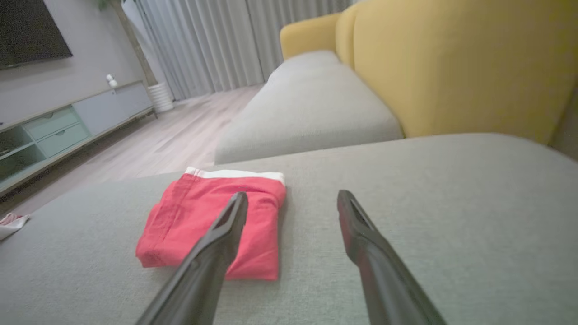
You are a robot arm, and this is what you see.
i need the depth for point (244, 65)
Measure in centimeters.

Roughly 350.7 cm.

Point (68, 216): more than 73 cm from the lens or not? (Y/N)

N

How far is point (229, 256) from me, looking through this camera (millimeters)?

85 mm from the camera.

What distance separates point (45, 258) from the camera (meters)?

It's about 0.311 m away.

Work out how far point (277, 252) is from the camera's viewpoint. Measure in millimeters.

237 mm, roughly.

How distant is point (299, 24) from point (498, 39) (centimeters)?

Estimated: 259.9 cm.

